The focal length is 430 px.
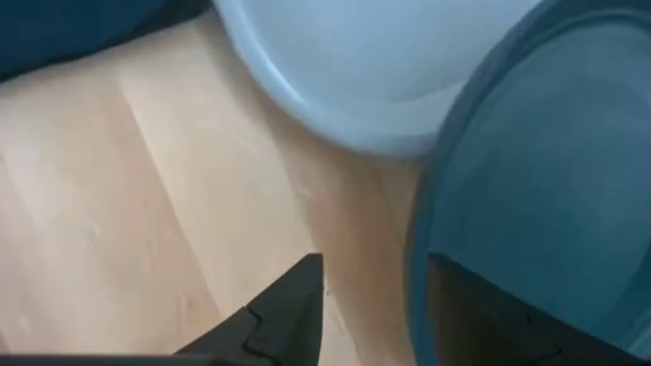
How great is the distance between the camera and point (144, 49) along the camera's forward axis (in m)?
0.153

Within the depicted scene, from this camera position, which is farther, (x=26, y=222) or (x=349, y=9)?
(x=349, y=9)

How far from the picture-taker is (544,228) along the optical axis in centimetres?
15.9

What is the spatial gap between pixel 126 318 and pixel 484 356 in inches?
5.06

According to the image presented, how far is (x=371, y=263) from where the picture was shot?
174mm

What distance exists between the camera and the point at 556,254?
16.3 cm

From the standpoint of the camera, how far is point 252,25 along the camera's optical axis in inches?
5.51

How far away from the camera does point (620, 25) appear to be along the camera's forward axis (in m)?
0.147

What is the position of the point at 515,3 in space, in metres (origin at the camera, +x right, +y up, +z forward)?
(0.083, 0.079, 0.186)

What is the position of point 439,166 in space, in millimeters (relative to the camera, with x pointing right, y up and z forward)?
(33, 5, 121)

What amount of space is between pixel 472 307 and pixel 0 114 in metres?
0.156

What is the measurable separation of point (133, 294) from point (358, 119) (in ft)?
0.333

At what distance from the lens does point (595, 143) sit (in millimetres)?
158

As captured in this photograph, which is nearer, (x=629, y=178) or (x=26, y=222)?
(x=26, y=222)

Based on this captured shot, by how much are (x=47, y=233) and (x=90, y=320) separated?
0.111ft

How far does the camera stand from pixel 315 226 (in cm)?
16.8

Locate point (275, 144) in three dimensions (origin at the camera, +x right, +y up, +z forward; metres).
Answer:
(-0.019, 0.015, 0.164)

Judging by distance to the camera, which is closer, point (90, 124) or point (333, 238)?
point (90, 124)

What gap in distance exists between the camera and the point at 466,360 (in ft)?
0.259

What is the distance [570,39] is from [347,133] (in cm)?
8.2

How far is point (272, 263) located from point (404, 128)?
7.1 cm
